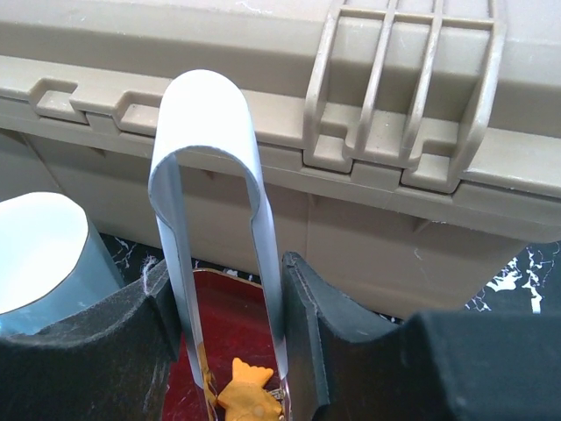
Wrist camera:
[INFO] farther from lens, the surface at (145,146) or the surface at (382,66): The surface at (145,146)
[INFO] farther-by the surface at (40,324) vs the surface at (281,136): 0.046m
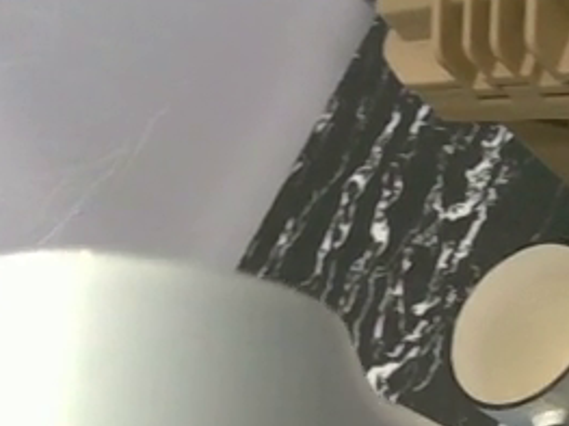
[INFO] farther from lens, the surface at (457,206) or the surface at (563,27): The surface at (457,206)
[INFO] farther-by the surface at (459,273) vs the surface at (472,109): 0.207m
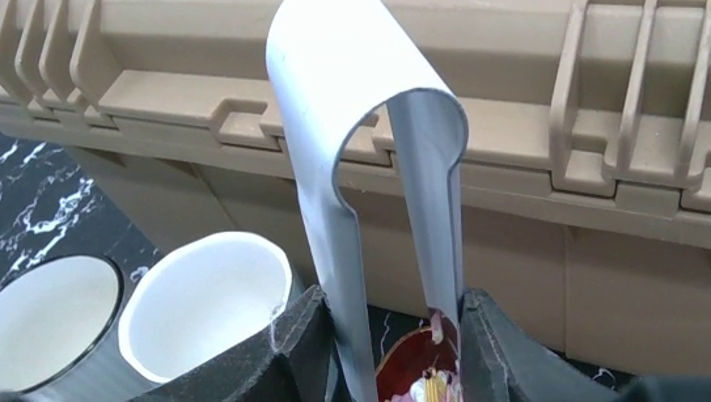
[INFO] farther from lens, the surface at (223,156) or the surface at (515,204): The surface at (223,156)
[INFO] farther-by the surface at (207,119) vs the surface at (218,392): 0.157m
